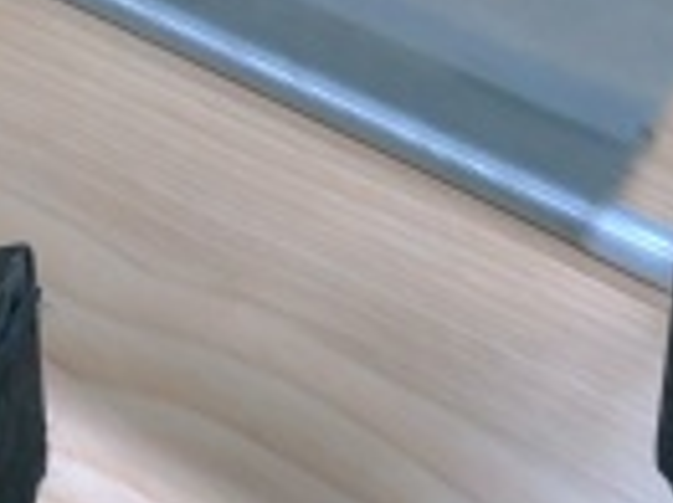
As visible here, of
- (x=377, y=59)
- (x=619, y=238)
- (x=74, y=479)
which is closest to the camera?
(x=74, y=479)

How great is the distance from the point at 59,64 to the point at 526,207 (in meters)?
0.114

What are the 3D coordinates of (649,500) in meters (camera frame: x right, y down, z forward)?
(0.058, 0.046, 0.213)

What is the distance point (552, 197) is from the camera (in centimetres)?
23.7

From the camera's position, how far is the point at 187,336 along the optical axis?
22.7 centimetres

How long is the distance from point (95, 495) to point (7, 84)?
104 millimetres

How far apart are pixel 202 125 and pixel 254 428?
2.93 inches

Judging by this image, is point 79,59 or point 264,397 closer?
point 264,397

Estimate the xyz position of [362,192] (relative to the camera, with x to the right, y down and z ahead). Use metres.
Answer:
(0.005, -0.013, 0.246)

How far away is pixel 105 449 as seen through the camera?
0.214 metres

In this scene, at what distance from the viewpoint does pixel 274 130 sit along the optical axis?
0.830 feet

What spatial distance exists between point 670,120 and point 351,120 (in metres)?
0.072

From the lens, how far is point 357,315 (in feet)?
0.755

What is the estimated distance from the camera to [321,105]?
0.252m

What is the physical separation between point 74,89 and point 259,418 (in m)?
0.093

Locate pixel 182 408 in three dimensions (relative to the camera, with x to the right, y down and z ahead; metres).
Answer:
(-0.031, 0.031, 0.219)

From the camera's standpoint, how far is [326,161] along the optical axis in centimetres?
25.0

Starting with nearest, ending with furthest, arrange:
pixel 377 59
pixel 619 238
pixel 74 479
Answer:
pixel 74 479, pixel 619 238, pixel 377 59

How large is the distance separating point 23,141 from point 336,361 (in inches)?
3.52

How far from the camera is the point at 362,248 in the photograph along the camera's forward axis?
0.238 meters

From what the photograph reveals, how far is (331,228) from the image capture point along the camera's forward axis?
0.241 m

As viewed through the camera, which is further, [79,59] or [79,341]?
[79,59]
